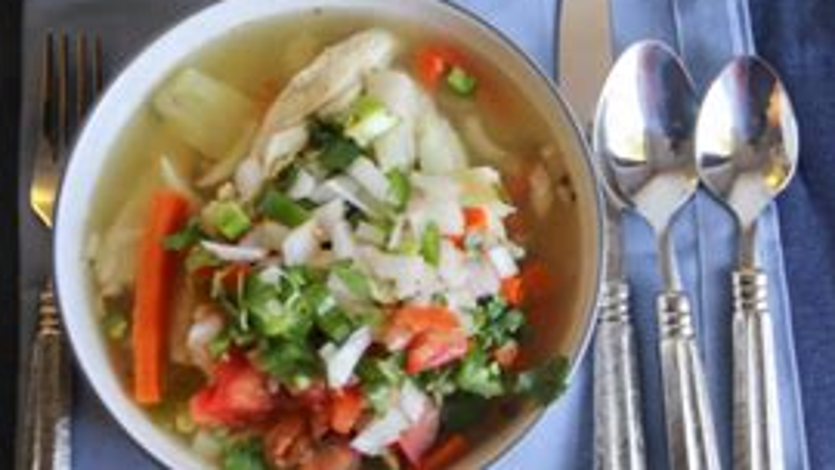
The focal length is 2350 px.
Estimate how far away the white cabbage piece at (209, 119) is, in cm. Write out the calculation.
Edge pixels: (162, 85), (243, 144)
Real span ≈ 3.4 cm
Span in the image = sqrt((243 - 162)^2 + (144 - 85)^2) = 100 px
Depth = focal length * real span / span in the image = 2350 * 3.4 / 100 = 79.9 cm
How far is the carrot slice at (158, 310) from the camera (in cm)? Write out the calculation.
Edge pixels: (169, 189), (139, 404)
Real span ≈ 7.2 cm
Span in the image = sqrt((169 - 139)^2 + (404 - 189)^2) = 217 px
Depth = focal length * real span / span in the image = 2350 * 7.2 / 217 = 78.0 cm
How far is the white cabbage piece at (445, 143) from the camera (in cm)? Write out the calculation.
Edge pixels: (438, 111), (438, 174)
Real span ≈ 2.1 cm
Span in the image = 174 - 111 = 63 px
Depth = focal length * real span / span in the image = 2350 * 2.1 / 63 = 78.3 cm
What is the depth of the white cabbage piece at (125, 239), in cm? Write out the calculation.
Edge pixels: (132, 189), (102, 297)
Real span ≈ 3.7 cm
Span in the image = sqrt((132 - 102)^2 + (297 - 189)^2) = 112 px
Depth = focal length * real span / span in the image = 2350 * 3.7 / 112 = 77.6 cm
